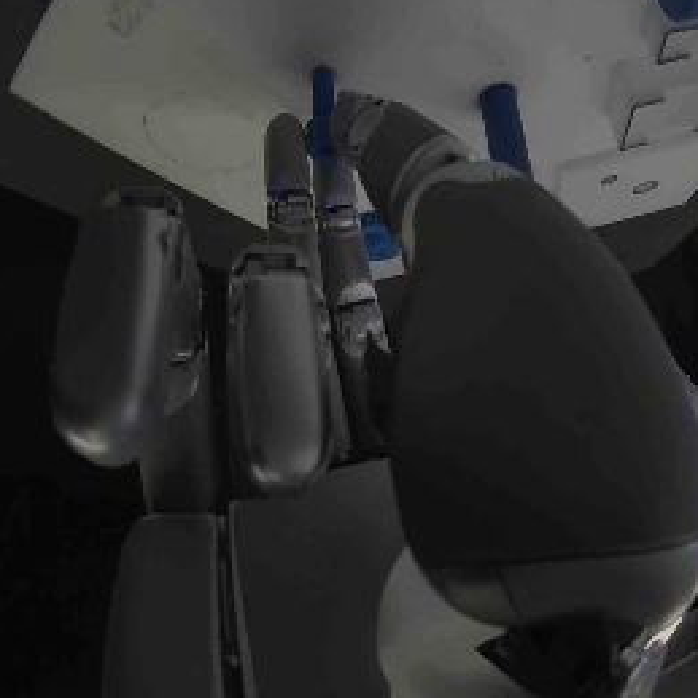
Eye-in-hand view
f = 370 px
depth at the surface at x=588, y=138 ... 168mm.
the surface at x=685, y=349 rearward offset from the surface at x=103, y=63 ... 836mm.
larger camera distance the surface at x=548, y=160 or the surface at x=281, y=12 ... The surface at x=548, y=160.
the surface at x=260, y=33 depth value ... 97mm.
the surface at x=685, y=349 distance from the surface at x=260, y=33 ... 1502mm.
